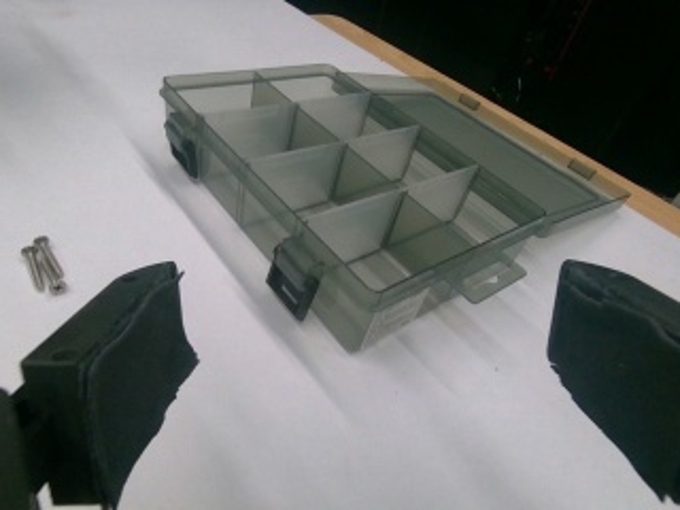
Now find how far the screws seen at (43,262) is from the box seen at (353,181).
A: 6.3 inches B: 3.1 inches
A
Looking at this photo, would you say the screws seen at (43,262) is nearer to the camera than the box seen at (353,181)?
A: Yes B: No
A
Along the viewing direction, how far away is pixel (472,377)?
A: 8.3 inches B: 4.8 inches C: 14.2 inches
A
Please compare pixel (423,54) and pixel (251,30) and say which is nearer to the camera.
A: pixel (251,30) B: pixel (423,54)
A
